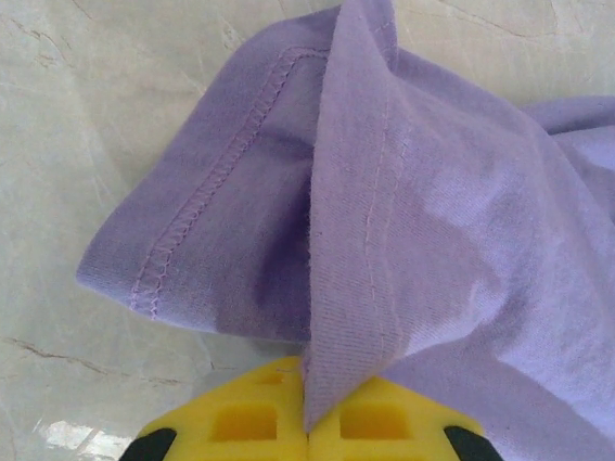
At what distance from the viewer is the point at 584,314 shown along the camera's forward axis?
151 mm

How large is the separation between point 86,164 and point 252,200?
5.1 cm

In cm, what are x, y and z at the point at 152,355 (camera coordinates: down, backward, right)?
(3.9, -13.3, -4.8)

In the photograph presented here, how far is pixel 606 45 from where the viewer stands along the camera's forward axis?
202 mm

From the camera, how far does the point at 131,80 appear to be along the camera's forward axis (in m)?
0.123

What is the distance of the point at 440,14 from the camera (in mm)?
163

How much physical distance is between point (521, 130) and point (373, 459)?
13.1cm

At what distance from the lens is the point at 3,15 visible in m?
0.110

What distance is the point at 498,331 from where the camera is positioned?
0.459 feet

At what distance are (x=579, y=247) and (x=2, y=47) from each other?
0.194 metres

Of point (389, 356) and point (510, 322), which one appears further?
point (510, 322)

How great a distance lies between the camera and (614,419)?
0.534 ft

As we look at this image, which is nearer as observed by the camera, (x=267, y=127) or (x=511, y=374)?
(x=267, y=127)

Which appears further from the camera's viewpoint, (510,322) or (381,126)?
(510,322)

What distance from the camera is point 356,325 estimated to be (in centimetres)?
8.2

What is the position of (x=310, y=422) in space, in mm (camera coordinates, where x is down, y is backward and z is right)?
(29, -65, 0)

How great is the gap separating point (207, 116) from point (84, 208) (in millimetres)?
45
